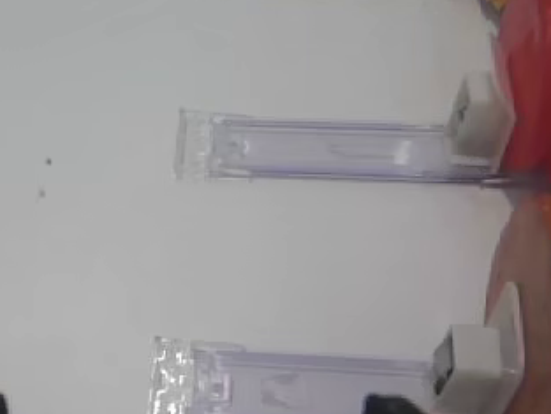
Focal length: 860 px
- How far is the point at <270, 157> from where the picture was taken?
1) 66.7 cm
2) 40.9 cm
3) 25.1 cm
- 2
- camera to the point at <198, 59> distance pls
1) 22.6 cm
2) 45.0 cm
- 2
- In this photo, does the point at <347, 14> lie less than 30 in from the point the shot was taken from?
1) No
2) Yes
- 2
